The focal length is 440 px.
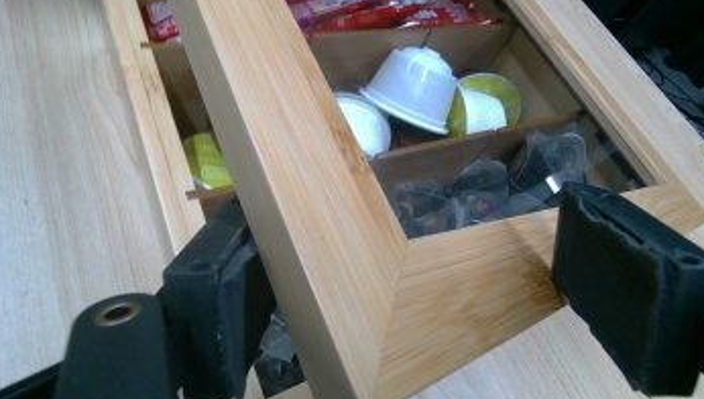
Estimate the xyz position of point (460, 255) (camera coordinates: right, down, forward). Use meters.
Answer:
(0.022, 0.011, 0.090)

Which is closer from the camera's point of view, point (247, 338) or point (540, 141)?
point (247, 338)

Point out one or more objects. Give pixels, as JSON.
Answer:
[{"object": "glass-paned wooden lid", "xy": [285, 141]}]

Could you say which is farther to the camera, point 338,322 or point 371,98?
point 371,98

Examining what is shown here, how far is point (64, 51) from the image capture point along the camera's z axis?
9.78 inches

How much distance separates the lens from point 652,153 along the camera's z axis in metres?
0.216

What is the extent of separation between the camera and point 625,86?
407mm

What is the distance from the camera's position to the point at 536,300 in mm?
93

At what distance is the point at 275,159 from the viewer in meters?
0.080

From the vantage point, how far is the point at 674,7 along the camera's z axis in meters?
1.442

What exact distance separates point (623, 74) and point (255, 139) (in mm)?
458

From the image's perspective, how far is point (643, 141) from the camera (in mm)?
221

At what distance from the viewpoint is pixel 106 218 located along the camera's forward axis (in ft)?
0.691

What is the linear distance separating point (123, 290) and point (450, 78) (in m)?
0.180

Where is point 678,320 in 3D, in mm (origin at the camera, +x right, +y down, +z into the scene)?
(50, 18, 64)

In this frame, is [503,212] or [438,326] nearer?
[438,326]

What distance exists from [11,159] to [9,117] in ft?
0.083
